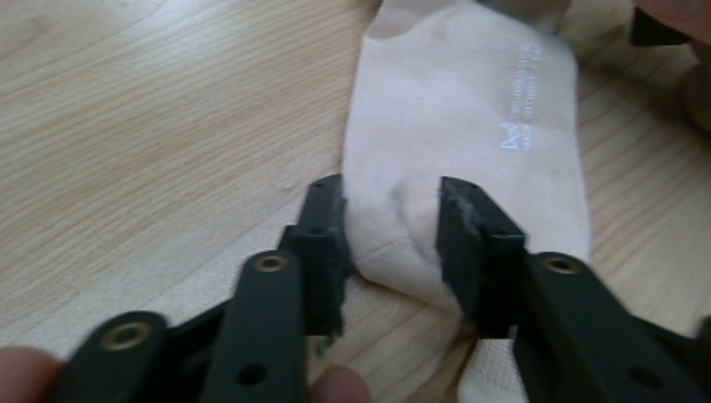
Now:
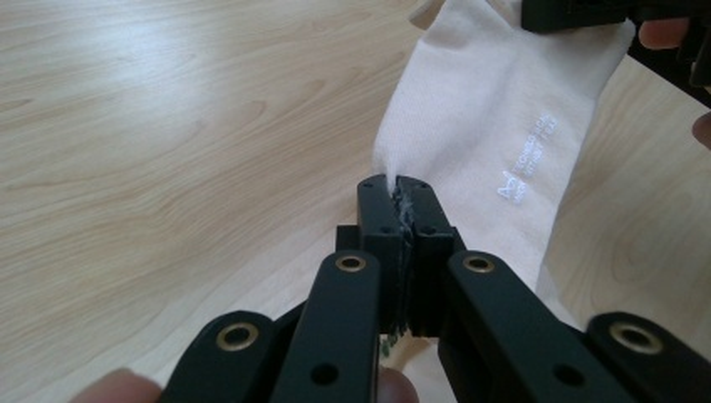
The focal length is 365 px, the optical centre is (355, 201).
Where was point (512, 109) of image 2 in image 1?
moved
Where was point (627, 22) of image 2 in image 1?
moved
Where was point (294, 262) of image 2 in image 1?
[174, 291]
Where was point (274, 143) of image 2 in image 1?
[173, 62]
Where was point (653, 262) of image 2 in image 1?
out of view
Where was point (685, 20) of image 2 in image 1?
moved
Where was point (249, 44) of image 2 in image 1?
out of view
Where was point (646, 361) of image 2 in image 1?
on the gripper
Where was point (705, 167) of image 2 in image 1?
out of view
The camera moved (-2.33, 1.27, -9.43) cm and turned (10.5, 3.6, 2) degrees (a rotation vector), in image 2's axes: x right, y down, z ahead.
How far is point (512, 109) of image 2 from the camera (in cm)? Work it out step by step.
Match in image 1: it moved, so can't triangulate
Depth ~ 15.4 cm
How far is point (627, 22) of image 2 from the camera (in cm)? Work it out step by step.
Match in image 1: it moved, so can't triangulate
Depth ~ 16.3 cm
